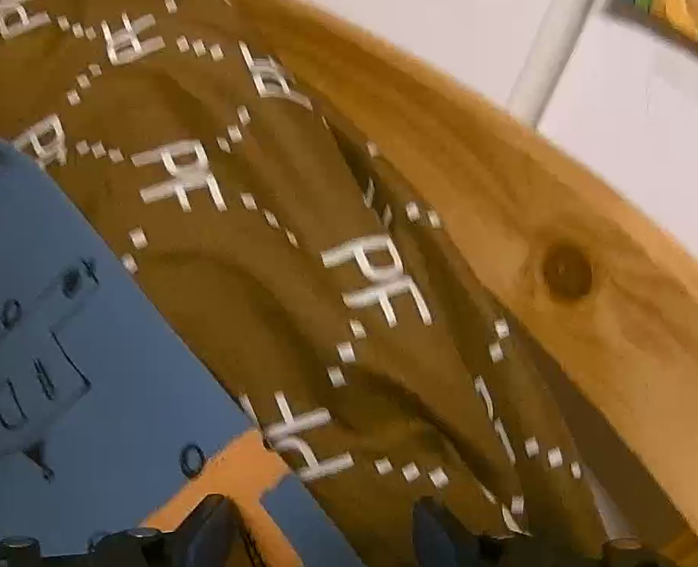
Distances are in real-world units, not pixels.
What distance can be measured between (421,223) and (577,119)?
10.0 cm

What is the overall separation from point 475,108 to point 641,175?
0.251ft

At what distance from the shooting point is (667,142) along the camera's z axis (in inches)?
7.99

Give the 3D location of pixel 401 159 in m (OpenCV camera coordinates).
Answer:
(0.021, -0.050, 0.227)

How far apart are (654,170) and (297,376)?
0.17m

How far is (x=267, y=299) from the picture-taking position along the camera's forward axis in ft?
0.58

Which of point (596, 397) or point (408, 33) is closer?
point (596, 397)

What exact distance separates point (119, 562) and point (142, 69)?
210mm

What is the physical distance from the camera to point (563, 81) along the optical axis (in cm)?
24.2

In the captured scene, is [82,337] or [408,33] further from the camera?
[408,33]

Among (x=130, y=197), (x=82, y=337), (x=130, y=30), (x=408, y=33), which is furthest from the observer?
(x=408, y=33)

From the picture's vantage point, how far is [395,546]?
15.4 centimetres

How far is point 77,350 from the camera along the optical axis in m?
0.16

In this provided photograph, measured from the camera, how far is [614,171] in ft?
0.74

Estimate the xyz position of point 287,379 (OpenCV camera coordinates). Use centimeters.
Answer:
(-1.9, 3.0, 17.6)

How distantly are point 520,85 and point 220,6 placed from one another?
149 millimetres

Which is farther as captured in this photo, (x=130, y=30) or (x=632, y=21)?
(x=130, y=30)

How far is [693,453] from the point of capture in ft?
0.47

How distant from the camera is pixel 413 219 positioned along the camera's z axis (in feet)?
0.68

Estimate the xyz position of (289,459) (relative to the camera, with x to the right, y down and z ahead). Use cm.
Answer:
(-1.8, 5.4, 17.0)

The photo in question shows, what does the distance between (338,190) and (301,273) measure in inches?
1.45

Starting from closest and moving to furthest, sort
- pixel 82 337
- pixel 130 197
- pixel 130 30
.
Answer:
1. pixel 82 337
2. pixel 130 197
3. pixel 130 30

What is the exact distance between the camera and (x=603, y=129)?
0.747 feet
